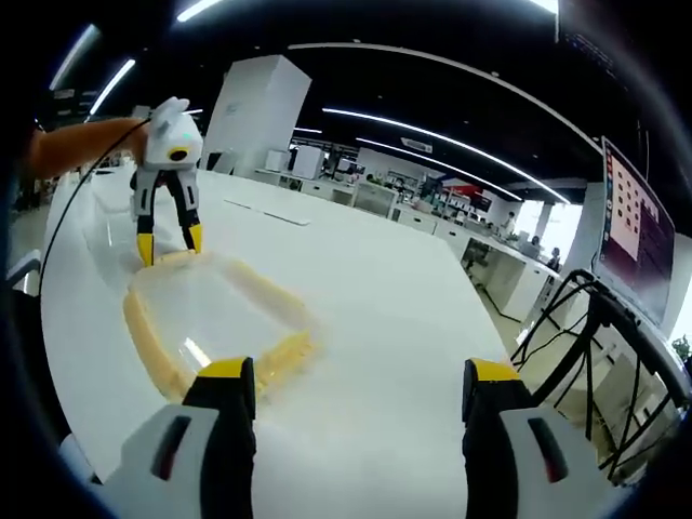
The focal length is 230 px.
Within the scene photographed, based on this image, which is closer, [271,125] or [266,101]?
[266,101]

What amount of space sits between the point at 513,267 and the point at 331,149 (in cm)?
478.7

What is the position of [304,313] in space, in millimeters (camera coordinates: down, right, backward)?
(49, -54, -223)

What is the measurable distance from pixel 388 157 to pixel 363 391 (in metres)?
5.575

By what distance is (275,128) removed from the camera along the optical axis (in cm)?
289.9

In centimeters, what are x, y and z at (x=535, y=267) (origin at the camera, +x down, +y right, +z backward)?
(3.4, 207.2, -207.3)

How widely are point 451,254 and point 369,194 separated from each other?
1.658 m

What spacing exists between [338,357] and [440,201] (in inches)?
213.62

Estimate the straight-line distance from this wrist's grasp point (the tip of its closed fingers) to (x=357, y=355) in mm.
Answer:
76

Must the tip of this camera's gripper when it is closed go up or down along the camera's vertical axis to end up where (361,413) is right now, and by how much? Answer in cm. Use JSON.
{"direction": "down", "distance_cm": 5.1}

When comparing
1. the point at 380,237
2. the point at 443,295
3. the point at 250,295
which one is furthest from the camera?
the point at 380,237

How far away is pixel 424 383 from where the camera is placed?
182mm

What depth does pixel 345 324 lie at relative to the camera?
237 mm

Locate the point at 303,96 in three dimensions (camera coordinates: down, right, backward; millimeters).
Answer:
(-2918, -947, -3100)

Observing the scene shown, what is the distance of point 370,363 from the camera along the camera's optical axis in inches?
7.52

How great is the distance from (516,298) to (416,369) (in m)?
2.739

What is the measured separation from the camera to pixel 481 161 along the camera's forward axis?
4.542 meters

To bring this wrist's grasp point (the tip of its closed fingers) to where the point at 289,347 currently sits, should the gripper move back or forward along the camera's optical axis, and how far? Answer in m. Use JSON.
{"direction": "forward", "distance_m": 0.045}

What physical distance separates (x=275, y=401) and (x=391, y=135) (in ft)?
19.274

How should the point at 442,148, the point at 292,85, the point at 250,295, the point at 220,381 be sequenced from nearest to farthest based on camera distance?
the point at 220,381 → the point at 250,295 → the point at 292,85 → the point at 442,148

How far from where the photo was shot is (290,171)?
2.788 meters

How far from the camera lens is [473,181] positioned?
4.819m

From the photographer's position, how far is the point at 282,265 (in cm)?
32.4

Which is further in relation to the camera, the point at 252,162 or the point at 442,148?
the point at 442,148

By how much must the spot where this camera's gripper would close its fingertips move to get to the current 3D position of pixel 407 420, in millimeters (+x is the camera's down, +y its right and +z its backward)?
(62, 26, -13)

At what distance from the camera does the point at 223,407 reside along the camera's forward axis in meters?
0.061
